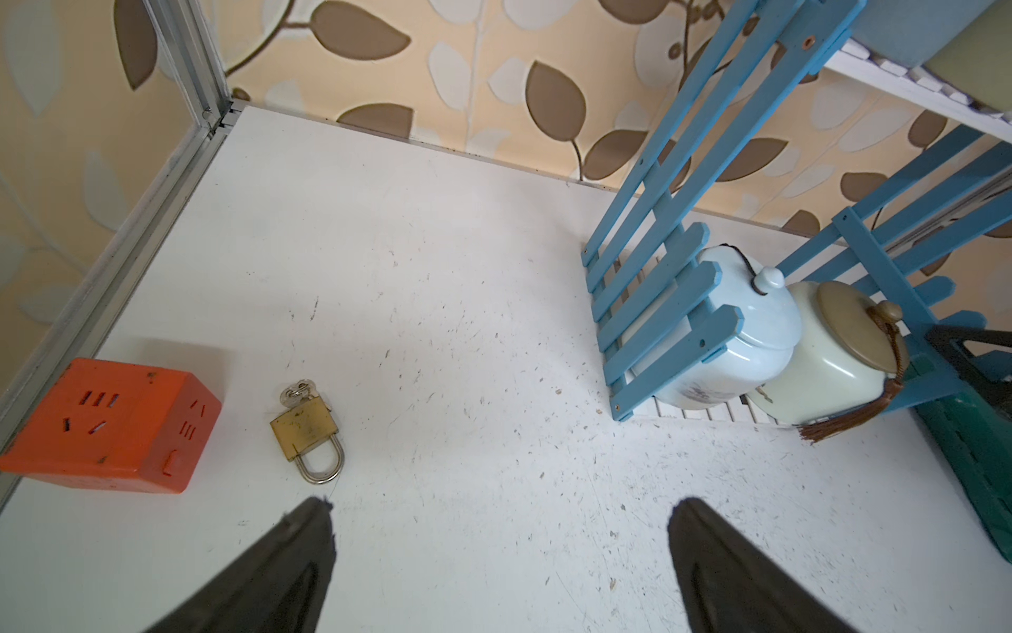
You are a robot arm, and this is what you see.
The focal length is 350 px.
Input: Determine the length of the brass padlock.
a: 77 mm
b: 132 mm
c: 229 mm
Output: a: 77 mm
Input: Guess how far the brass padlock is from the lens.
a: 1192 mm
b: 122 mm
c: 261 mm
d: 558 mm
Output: c: 261 mm
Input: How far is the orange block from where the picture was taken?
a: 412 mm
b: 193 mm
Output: b: 193 mm
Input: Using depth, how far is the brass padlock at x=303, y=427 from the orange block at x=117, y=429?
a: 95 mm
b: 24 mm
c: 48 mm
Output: a: 95 mm
